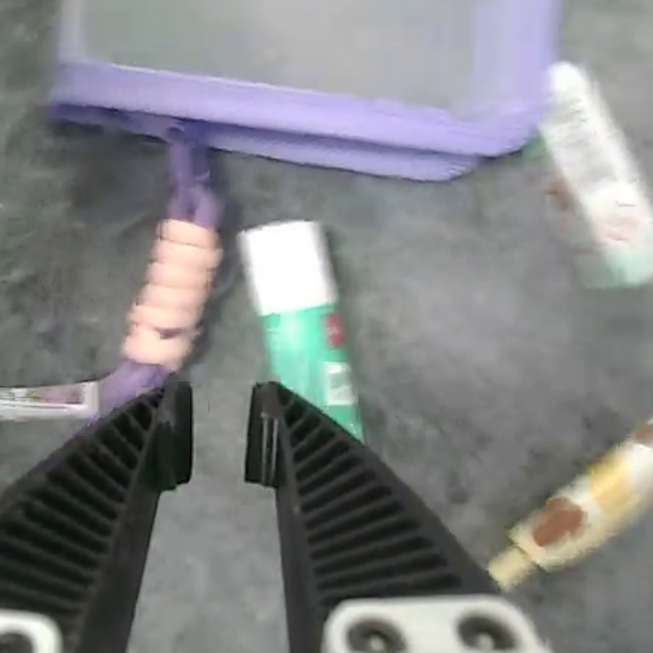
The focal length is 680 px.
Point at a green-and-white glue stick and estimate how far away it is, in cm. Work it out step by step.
Location: (300, 324)
Opposite edges: (266, 341), (342, 326)
Size in pixels = sqrt((342 - 266)**2 + (341 - 326)**2) = 77 px
Actual size ~ 2.0 cm
Distance from the camera = focal length * actual size / size in pixels = 680 * 2.0 / 77 = 17.7 cm
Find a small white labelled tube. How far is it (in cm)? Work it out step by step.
Location: (603, 187)
Opposite edges: (549, 95), (639, 286)
Size in pixels = sqrt((639 - 549)**2 + (286 - 95)**2) = 211 px
Actual size ~ 5.4 cm
Distance from the camera = focal length * actual size / size in pixels = 680 * 5.4 / 211 = 17.4 cm
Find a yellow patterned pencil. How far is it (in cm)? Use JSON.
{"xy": [619, 486], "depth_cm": 17.9}
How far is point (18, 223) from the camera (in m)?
0.182
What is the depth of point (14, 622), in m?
0.073
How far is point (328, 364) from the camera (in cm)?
16.6
